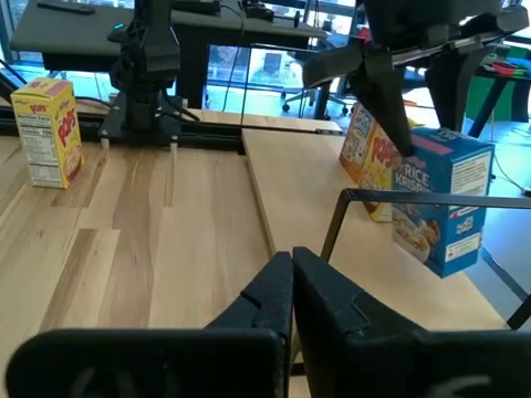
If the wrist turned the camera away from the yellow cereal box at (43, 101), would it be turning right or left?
right
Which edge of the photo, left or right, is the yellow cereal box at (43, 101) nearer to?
left
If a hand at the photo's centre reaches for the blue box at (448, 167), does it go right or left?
right
